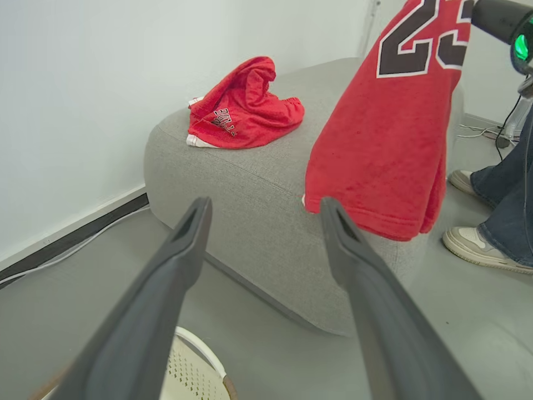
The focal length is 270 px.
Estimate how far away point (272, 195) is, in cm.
38.6
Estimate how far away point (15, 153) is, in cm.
46.8
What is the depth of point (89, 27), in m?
0.483
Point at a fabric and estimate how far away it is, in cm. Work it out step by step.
Pixel: (242, 118)
Edges: (217, 84), (259, 146)
Span in the image = √((259 − 217)² + (146 − 84)²) = 75 px
Real span ≈ 12.3 cm
Distance = focal length × real span / span in the image = 270 × 12.3 / 75 = 44.3 cm
